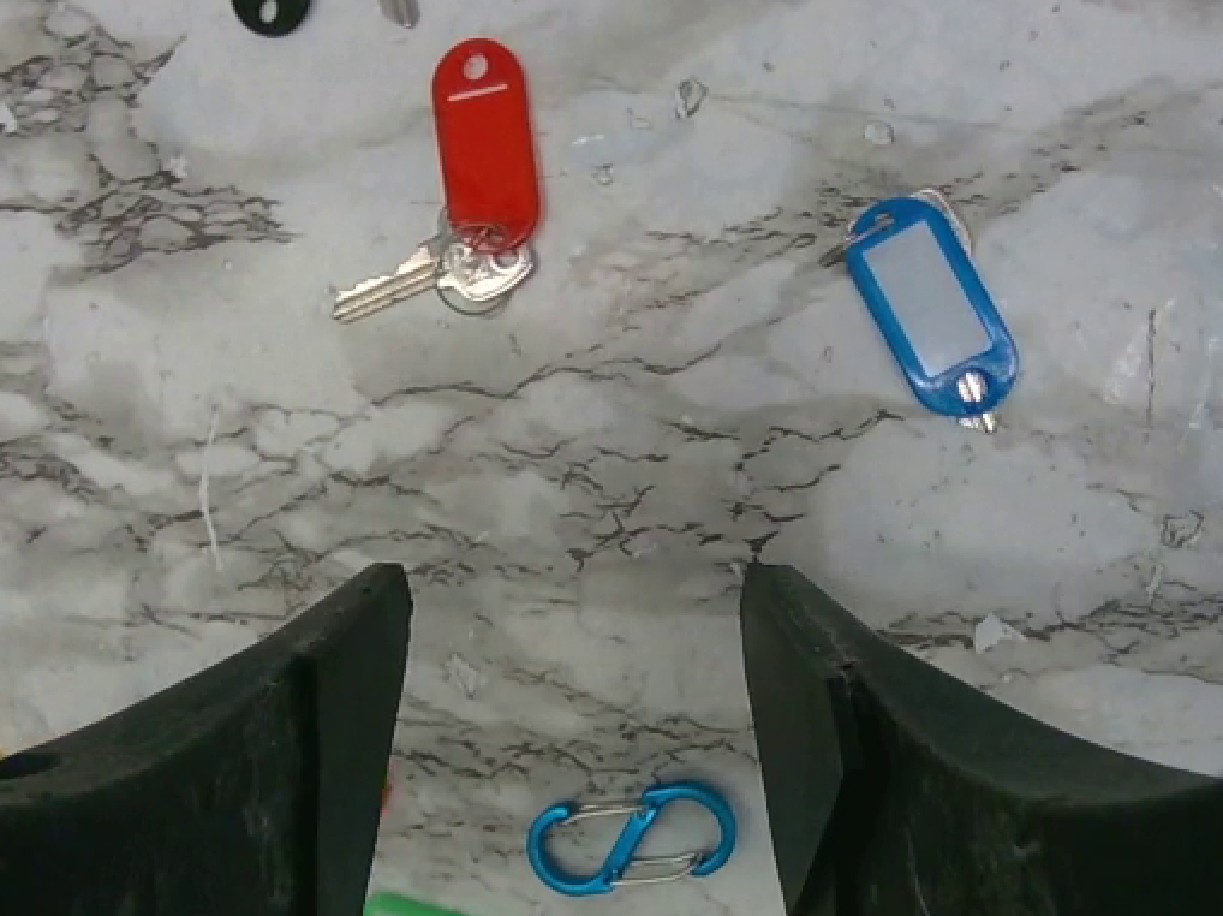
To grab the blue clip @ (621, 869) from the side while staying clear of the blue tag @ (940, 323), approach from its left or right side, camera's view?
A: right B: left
B
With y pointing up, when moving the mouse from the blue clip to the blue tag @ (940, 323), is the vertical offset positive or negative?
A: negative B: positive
B
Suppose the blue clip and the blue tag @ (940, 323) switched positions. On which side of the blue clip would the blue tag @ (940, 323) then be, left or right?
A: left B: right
A
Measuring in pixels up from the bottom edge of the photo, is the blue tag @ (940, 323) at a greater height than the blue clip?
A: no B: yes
B
